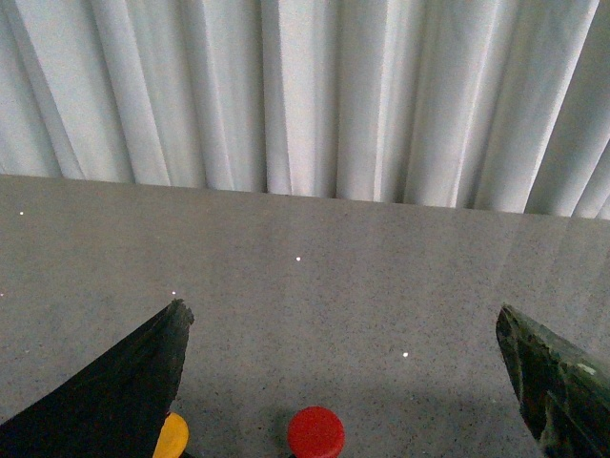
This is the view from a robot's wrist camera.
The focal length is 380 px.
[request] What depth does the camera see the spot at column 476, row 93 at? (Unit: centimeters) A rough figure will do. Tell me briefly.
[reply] 57 centimeters.
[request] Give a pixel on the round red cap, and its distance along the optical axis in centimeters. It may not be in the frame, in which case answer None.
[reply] column 316, row 431, 25 centimeters
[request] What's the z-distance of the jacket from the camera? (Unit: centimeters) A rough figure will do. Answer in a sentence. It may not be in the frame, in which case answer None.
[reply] None
